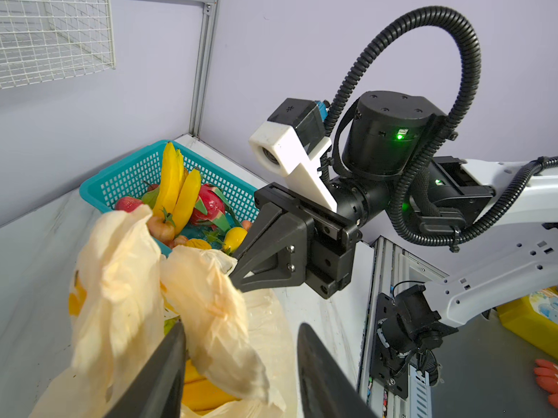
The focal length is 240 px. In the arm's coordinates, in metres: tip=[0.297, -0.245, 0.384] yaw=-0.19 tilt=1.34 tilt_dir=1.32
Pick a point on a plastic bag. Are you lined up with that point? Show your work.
Plastic bag: pixel (119, 321)
Spot straight below the gripper: (242, 339)
Offset right in the image ≈ -0.045 m
Offset up in the image ≈ 0.001 m
Image right, in the arm's axes = (cos(yaw), sin(yaw)) = (cos(-0.19), sin(-0.19)) = (0.982, -0.189)
Image up, in the arm's axes = (-sin(yaw), cos(yaw)) = (0.189, 0.982)
Move = offset right × image right + offset up × image up = -0.045 × (0.982, -0.189) + 0.001 × (0.189, 0.982) = (-0.044, 0.009) m
Goal = tip + move = (0.297, -0.245) + (-0.044, 0.009) = (0.253, -0.236) m
Length of the move = √((-0.044)² + 0.009²) = 0.045 m
Lined up (within 0.02 m)? 0.045 ≥ 0.02, so no
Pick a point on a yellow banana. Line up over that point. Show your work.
Yellow banana: pixel (193, 181)
Spot straight below the gripper: (242, 339)
Offset right in the image ≈ -0.046 m
Offset up in the image ≈ 0.369 m
Image right, in the arm's axes = (cos(yaw), sin(yaw)) = (cos(-0.19), sin(-0.19)) = (0.982, -0.189)
Image up, in the arm's axes = (-sin(yaw), cos(yaw)) = (0.189, 0.982)
Move = offset right × image right + offset up × image up = -0.046 × (0.982, -0.189) + 0.369 × (0.189, 0.982) = (0.025, 0.371) m
Goal = tip + move = (0.297, -0.245) + (0.025, 0.371) = (0.322, 0.126) m
Length of the move = √(0.025² + 0.371²) = 0.372 m
Lined up already (within 0.02 m)? 0.372 ≥ 0.02, so no
